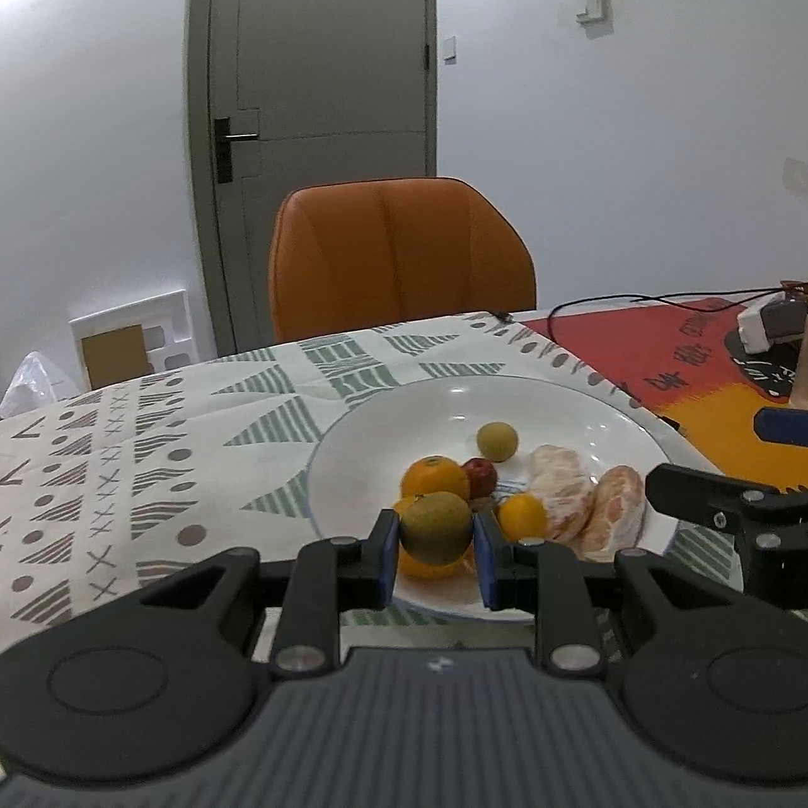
From the small round brownish-green fruit @ (497,439), in which camera directions and by how much does the white plate @ (357,467) lie? Left/right, up/down, forward/back please. I need it in millimetres.
85 mm to the left, then 15 mm down, then 27 mm back.
Would a person carrying the patterned cloth @ (77,502) over to the small round brownish-green fruit @ (497,439) have to move it toward the right or the left side of the photo?
Right.
Hey, quick question: would the small round brownish-green fruit @ (497,439) be narrow enough for the gripper if the fingers open to 10 mm? (Y/N)
N.
